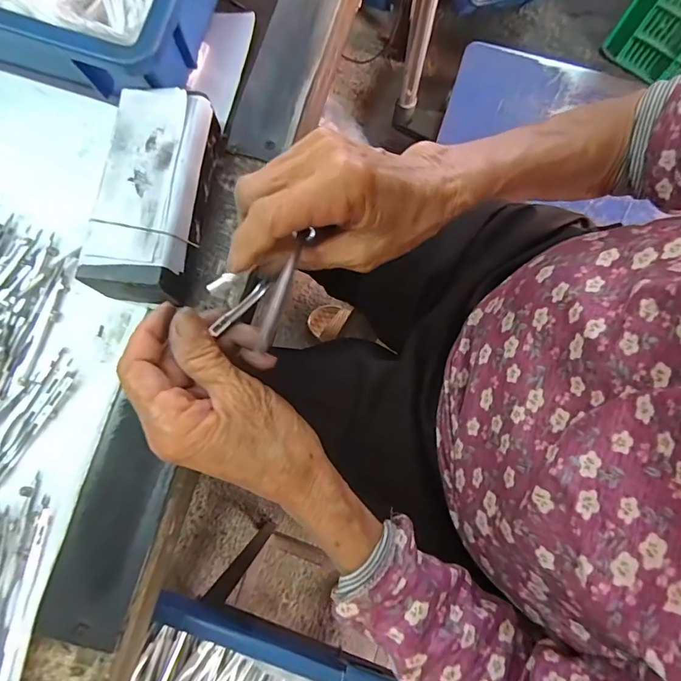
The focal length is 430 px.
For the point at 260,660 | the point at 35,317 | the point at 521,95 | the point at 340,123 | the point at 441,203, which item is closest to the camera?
the point at 441,203

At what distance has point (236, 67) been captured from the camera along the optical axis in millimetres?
365

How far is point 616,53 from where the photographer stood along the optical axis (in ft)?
3.80

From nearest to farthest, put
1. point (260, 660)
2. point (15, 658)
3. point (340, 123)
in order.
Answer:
1. point (15, 658)
2. point (260, 660)
3. point (340, 123)

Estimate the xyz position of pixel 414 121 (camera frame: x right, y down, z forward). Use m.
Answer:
(0.183, -0.539, 1.066)

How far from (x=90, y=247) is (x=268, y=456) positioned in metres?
0.20

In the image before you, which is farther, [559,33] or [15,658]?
[559,33]

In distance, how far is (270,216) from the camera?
195 millimetres

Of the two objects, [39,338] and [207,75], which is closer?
[39,338]

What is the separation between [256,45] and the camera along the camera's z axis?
0.37 metres

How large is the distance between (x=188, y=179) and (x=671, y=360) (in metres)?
0.31

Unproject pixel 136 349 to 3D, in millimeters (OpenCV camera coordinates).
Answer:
(-97, 4, 205)

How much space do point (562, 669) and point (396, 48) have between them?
140.9 cm

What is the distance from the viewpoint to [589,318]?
0.25 m

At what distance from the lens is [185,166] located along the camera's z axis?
0.30m

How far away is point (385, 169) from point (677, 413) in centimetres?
17.0

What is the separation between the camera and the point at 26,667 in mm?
273

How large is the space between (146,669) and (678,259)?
1.715 ft

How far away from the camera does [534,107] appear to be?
1012mm

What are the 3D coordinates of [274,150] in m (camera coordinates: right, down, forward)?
(-0.053, -0.154, 0.350)

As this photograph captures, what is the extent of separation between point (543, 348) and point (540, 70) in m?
1.06

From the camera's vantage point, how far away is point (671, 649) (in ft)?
0.54

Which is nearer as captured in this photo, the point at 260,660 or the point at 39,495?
the point at 39,495
